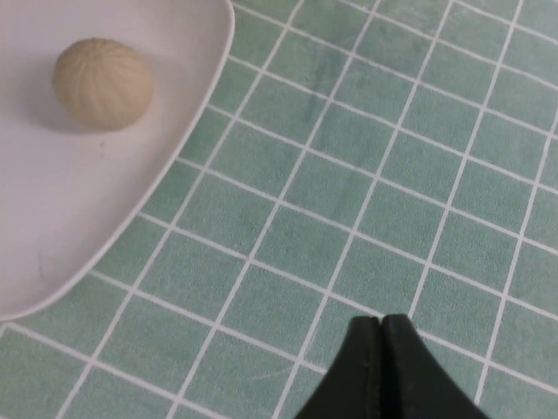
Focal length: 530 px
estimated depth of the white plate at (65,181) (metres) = 0.305
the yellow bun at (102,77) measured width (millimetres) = 51
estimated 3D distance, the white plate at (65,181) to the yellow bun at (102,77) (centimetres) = 6.5
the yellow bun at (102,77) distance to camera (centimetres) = 28.7
